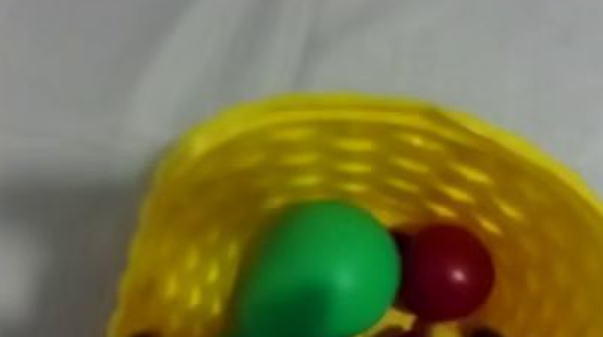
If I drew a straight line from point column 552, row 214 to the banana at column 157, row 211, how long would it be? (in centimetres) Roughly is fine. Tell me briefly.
I'd need a view that shows the banana, and this one doesn't.
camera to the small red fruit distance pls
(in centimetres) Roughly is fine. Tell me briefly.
27 cm.
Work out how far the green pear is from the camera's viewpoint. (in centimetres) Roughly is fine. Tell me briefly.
Roughly 26 cm from the viewpoint.
